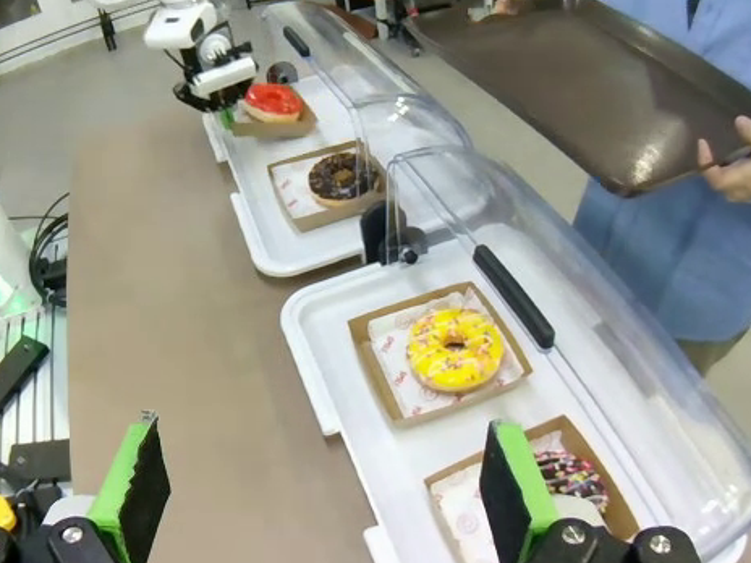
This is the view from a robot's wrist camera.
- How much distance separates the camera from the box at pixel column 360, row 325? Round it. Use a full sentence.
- The z-distance from the camera to the box at pixel column 360, row 325 is 23 in.
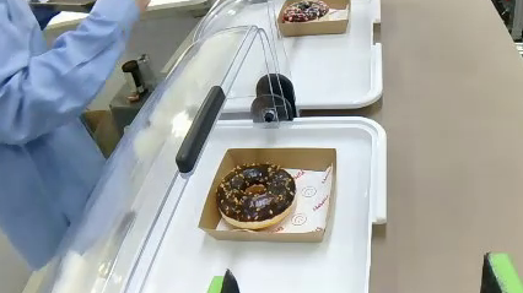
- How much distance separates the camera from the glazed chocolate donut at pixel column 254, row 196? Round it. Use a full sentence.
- The z-distance from the camera to the glazed chocolate donut at pixel column 254, row 196 is 20 in.
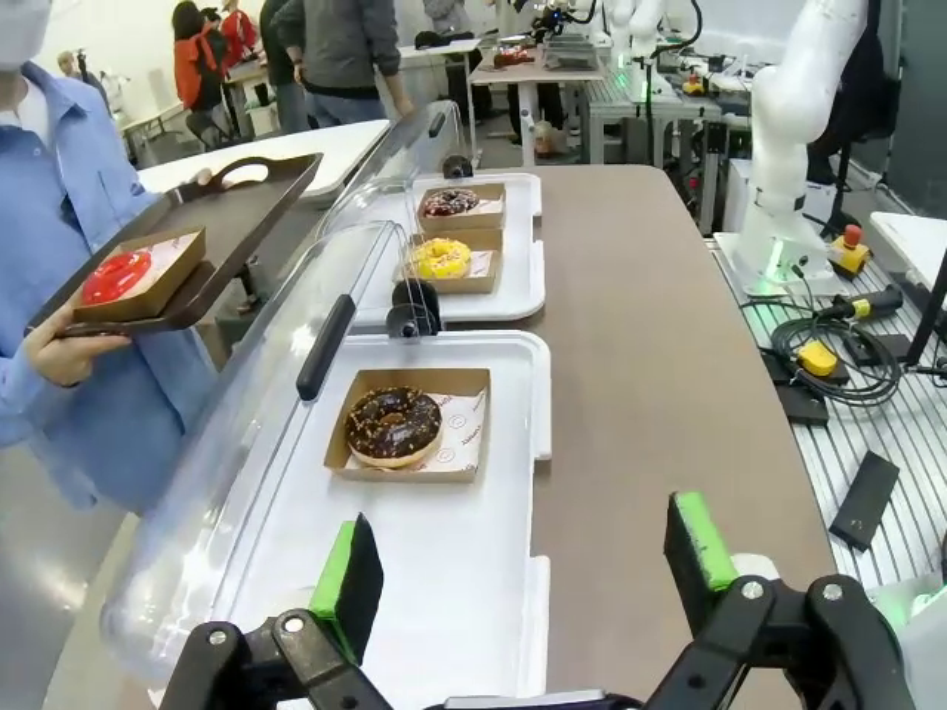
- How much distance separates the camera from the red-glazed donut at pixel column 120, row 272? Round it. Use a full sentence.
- The z-distance from the camera to the red-glazed donut at pixel column 120, row 272 is 18 in.
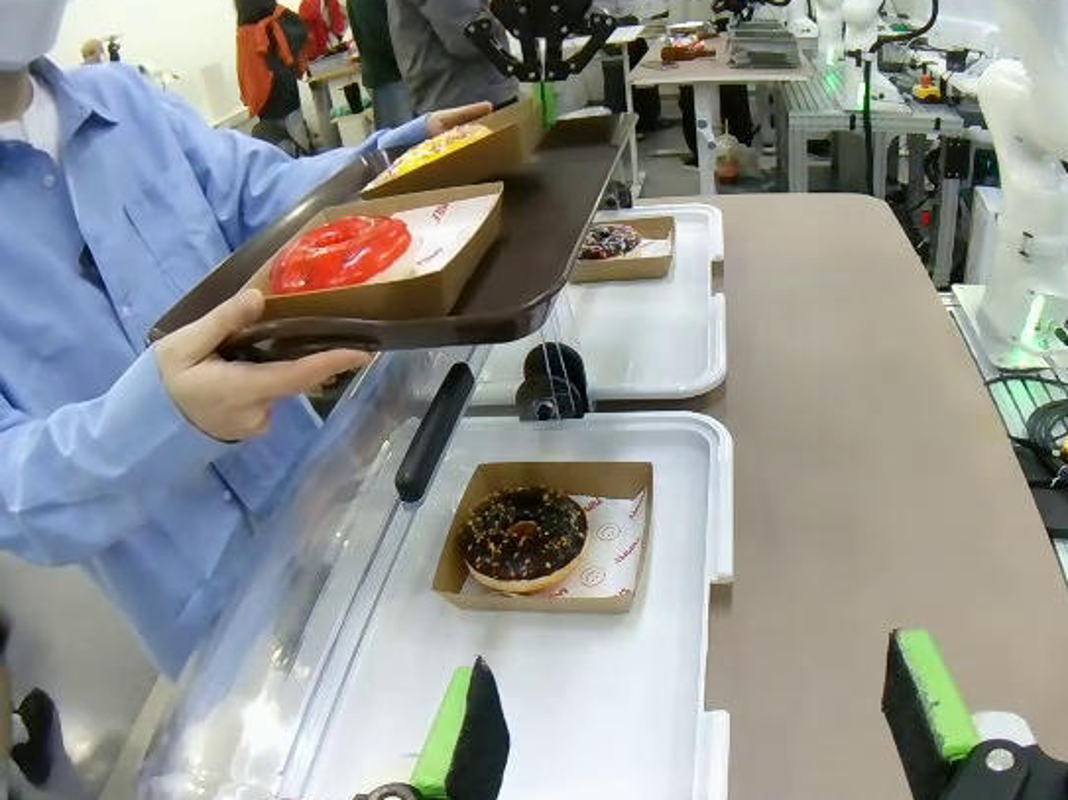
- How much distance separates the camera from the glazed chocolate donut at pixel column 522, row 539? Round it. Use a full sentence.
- The z-distance from the camera to the glazed chocolate donut at pixel column 522, row 539 is 20 in.
